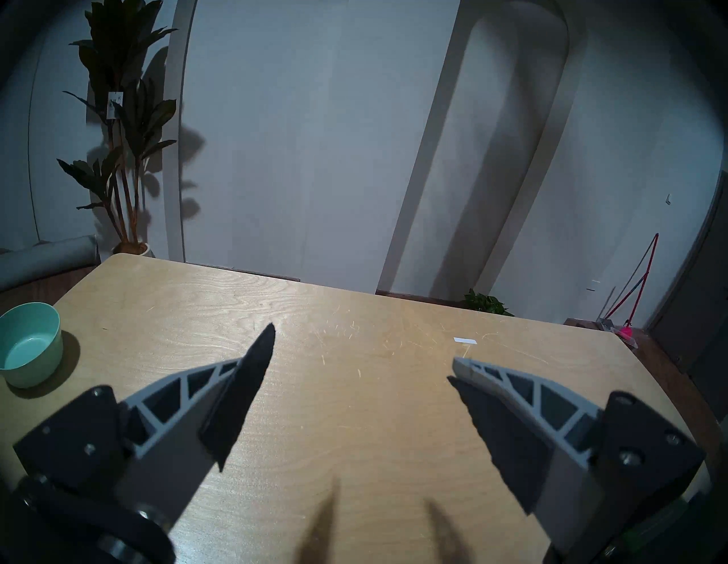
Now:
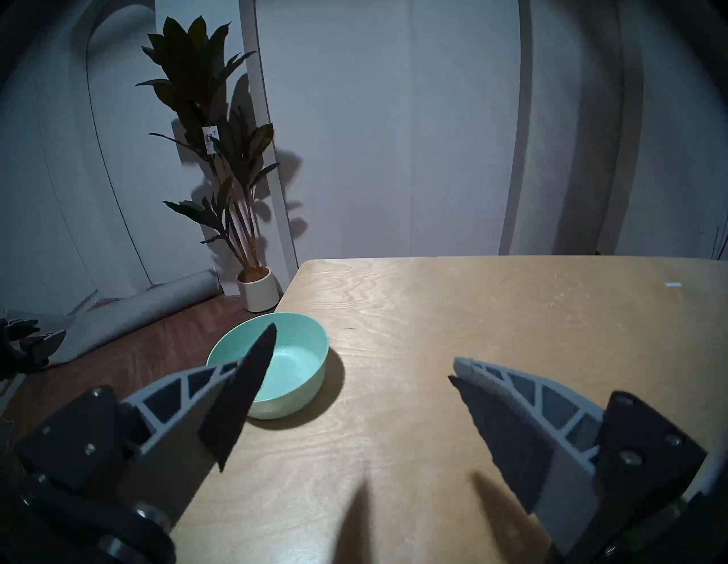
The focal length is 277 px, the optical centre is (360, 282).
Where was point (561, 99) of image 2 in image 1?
[469, 144]
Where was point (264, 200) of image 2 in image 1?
[155, 174]
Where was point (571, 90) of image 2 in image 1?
[482, 137]
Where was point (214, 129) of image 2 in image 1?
[120, 95]
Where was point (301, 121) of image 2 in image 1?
[213, 103]
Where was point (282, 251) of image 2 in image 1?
[166, 230]
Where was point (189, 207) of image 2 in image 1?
[77, 169]
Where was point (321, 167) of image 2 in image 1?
[224, 153]
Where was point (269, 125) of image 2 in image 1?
[172, 101]
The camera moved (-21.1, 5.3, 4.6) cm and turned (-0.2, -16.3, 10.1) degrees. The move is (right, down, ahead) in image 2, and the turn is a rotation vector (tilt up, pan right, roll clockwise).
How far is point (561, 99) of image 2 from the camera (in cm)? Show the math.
Same point in image 1: (469, 144)
Lens distortion: too large to triangulate
Depth ≈ 128.1 cm
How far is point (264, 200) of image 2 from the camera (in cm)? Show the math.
Same point in image 1: (155, 174)
Lens distortion: too large to triangulate
Depth ≈ 152.2 cm
